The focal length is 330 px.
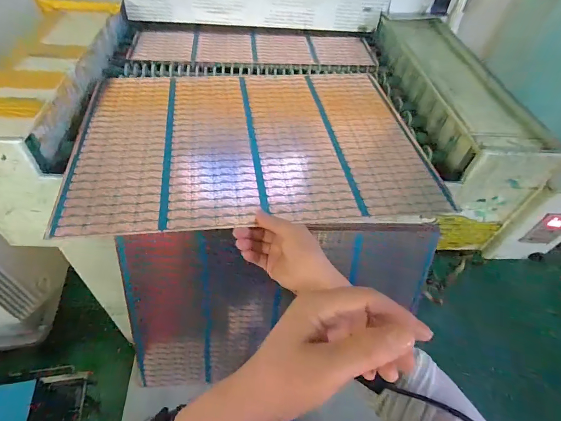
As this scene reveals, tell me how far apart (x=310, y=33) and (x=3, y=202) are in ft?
2.76

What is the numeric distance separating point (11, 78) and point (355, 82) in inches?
27.06

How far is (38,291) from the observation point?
44.50 inches

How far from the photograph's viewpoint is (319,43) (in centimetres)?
91.7

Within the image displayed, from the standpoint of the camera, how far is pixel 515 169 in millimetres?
558

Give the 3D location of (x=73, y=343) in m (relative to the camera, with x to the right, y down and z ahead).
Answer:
(-0.808, 0.519, 1.229)

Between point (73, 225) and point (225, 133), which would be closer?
point (73, 225)

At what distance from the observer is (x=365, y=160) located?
58.5 centimetres

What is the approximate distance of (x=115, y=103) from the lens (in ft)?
2.07

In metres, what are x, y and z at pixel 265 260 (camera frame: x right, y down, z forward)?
(-0.022, 0.071, 0.478)

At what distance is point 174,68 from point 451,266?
861 millimetres

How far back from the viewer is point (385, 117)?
686 millimetres

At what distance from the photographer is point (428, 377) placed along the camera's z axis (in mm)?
354

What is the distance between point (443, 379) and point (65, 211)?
1.694 ft

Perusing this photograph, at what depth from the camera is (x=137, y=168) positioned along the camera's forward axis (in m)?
0.52

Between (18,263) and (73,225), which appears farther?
(18,263)

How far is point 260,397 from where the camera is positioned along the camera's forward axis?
24.1 cm

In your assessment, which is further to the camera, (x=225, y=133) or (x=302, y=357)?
(x=225, y=133)

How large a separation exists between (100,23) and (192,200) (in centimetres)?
56.4

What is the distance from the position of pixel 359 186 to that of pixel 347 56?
1.650 ft

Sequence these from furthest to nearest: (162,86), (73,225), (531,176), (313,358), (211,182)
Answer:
(162,86)
(531,176)
(211,182)
(73,225)
(313,358)

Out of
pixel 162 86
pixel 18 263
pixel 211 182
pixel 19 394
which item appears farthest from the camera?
pixel 18 263

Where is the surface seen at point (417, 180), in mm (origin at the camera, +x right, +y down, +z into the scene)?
(224, -50, 565)
